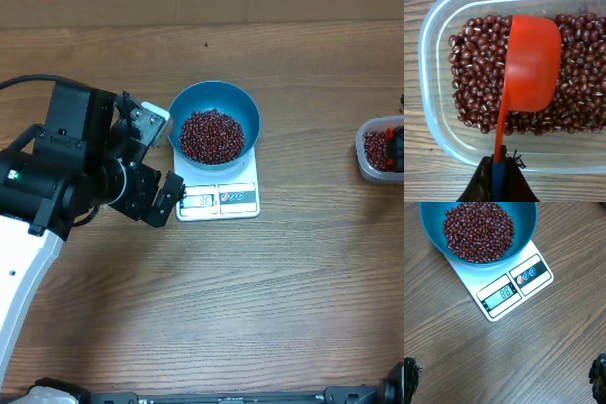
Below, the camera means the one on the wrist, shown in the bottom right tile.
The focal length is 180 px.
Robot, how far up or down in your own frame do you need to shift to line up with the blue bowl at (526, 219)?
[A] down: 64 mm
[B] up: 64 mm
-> [B] up: 64 mm
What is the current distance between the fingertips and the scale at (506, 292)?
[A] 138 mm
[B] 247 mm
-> [B] 247 mm
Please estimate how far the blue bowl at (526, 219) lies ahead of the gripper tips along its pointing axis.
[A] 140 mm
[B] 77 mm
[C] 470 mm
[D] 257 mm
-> [D] 257 mm
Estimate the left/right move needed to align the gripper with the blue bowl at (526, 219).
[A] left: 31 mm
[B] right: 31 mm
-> [B] right: 31 mm
